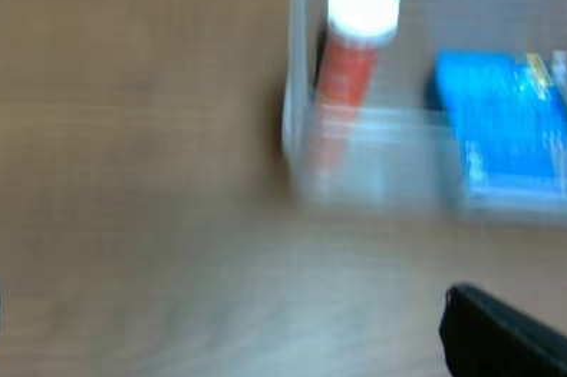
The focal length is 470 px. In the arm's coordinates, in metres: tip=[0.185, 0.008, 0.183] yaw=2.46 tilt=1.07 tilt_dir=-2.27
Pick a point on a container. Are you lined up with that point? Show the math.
Container: at (477, 7)
Spot straight below the gripper: below the image
Gap right in the image ≈ 0.184 m
Gap up in the image ≈ 0.234 m
Image right, in the arm's axes = (cos(yaw), sin(yaw)) = (cos(2.46), sin(2.46)) = (-0.777, 0.630)
Image up, in the arm's axes = (-sin(yaw), cos(yaw)) = (-0.630, -0.777)
Move = gap right * image right + gap up * image up = 0.184 * (-0.777, 0.630) + 0.234 * (-0.630, -0.777) = (-0.290, -0.066) m
Target = tip + move = (0.185, 0.008) + (-0.290, -0.066) = (-0.105, -0.058) m
Distance to move = sqrt((-0.290)^2 + (-0.066)^2) = 0.297 m
Lined up (within 0.02 m)? 0.297 >= 0.02, so no
